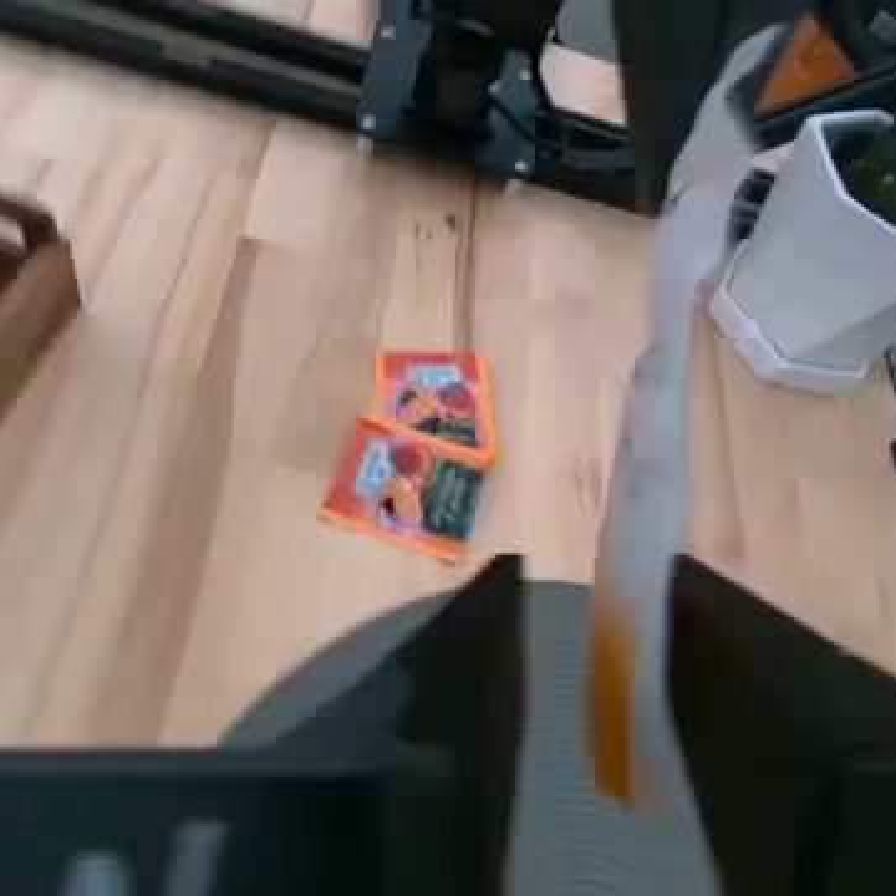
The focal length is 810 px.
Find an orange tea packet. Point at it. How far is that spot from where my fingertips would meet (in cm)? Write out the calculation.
Where the fingertips would meet: at (596, 596), depth: about 11.0 cm
Orange tea packet: at (406, 484), depth: about 43.0 cm
Forward = object depth - fingertip depth = 43.0 - 11.0 = 32.0 cm
Right of the fingertips: about -7.1 cm
Down from the fingertips: about -0.4 cm
Straight-line distance = sqrt(forward^2 + right^2 + down^2) = sqrt(32.0^2 + (-7.1)^2 + (-0.4)^2) = 32.8 cm
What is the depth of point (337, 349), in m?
0.465
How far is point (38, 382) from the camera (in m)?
0.399
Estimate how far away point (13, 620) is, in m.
0.342
